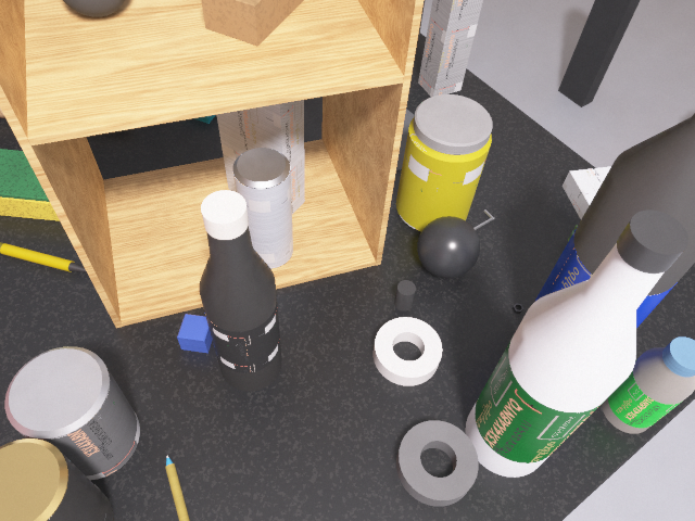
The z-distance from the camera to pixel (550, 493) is 20.6 inches.
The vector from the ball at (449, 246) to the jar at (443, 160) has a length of 3.5 inches.
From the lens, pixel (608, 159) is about 83.2 inches away.
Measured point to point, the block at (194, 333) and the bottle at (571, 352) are 13.7 inches apart.
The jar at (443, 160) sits 23.3 inches from the camera.
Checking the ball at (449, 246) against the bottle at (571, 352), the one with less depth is the bottle.
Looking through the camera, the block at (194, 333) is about 22.4 inches away.
